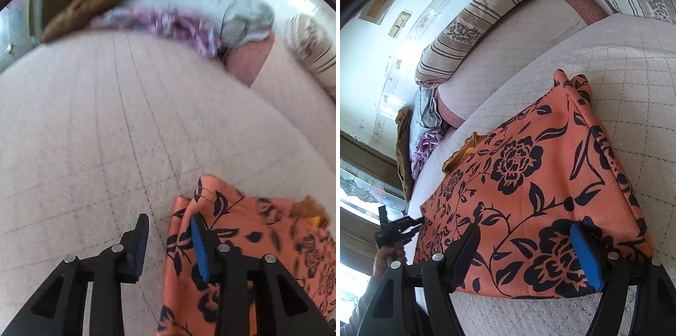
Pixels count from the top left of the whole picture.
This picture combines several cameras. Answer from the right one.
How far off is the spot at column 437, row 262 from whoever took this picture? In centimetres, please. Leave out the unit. 6.6
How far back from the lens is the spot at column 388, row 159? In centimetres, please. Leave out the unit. 118.6
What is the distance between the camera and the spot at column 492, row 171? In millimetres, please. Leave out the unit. 216
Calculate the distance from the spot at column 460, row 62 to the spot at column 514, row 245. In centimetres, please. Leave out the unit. 64.7
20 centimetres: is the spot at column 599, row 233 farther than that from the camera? no
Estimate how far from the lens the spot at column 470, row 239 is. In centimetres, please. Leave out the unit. 9.2
